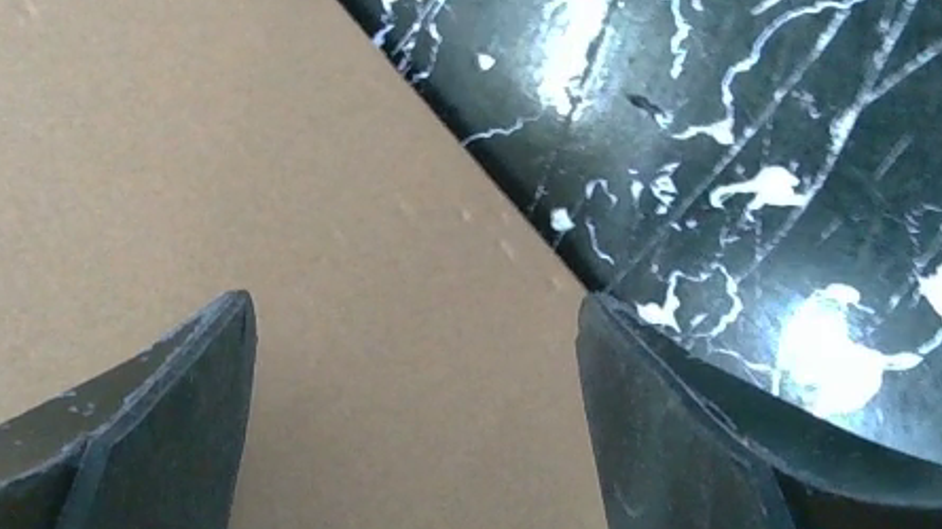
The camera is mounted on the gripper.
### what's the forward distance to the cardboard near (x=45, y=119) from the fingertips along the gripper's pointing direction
Approx. 4.0 centimetres.

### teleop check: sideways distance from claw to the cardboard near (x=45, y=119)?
My estimate is 7.5 centimetres left.

